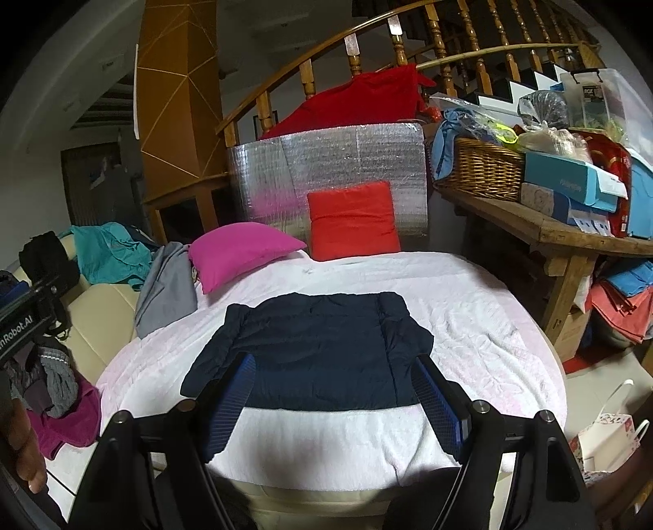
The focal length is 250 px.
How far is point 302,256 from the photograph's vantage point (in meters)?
1.006

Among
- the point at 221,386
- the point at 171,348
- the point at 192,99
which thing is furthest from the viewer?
the point at 192,99

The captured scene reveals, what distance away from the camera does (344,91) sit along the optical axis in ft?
3.123

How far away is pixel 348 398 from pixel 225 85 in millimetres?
5179

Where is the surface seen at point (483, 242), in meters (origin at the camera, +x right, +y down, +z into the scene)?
(0.848, -0.243, 1.180)

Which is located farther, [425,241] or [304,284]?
[425,241]

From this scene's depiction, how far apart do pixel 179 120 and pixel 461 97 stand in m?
1.565

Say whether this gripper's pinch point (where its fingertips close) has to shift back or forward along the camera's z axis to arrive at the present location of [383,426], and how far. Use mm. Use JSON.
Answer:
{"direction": "forward", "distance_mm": 242}

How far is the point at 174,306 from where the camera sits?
0.788 metres

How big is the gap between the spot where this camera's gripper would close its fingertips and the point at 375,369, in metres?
0.318

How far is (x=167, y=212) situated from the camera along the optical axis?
1099 mm

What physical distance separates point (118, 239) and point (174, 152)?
0.503 metres

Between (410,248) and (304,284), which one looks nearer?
(304,284)

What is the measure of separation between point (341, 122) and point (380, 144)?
220 mm

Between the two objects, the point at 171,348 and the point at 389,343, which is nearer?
the point at 389,343

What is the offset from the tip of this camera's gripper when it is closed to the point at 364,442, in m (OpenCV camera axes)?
(0.055, 0.220, 0.222)

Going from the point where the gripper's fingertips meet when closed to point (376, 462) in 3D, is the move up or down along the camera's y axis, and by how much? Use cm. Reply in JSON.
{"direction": "down", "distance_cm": 24.3}

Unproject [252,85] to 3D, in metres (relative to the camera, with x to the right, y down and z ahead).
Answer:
(-1.376, -3.610, 3.239)

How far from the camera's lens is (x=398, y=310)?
0.562 meters

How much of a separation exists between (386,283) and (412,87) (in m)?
0.989

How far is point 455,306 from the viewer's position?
624 mm

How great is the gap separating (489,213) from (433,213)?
1.815 ft

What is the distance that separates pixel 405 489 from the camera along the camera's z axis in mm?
285

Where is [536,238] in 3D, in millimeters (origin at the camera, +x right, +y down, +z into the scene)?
(497, -117, 443)

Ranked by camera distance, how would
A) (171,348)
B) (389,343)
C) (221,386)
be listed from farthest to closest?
1. (171,348)
2. (389,343)
3. (221,386)

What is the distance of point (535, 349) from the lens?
430 mm

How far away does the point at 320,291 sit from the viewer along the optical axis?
803mm
